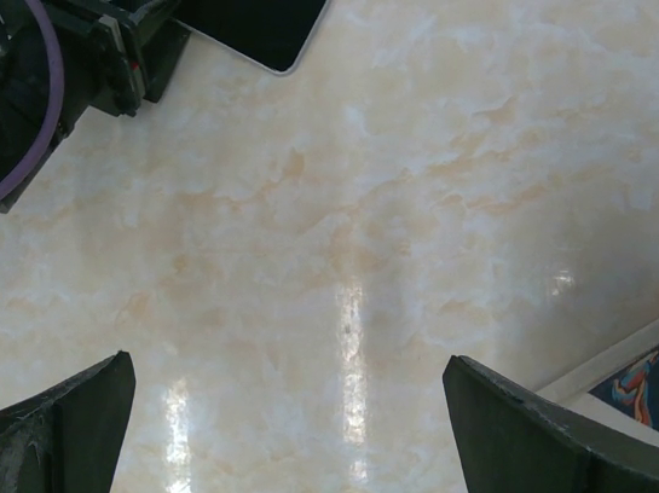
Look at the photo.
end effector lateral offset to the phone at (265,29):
Left by 2 cm.
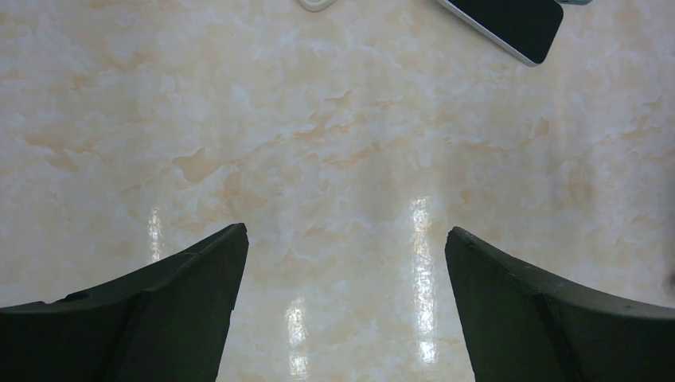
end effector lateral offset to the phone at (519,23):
Right by 18 cm.
